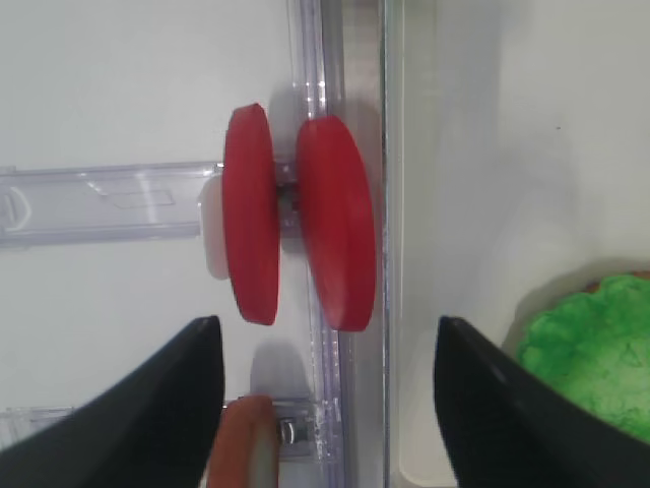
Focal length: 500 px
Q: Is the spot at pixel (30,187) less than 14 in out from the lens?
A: yes
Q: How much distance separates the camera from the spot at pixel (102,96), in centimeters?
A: 21.7 cm
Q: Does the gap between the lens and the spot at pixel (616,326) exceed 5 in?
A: yes
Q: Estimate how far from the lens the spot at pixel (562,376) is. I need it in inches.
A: 9.3 in
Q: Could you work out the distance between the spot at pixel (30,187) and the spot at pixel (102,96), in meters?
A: 0.055 m
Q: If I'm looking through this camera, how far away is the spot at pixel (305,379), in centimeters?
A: 25.9 cm
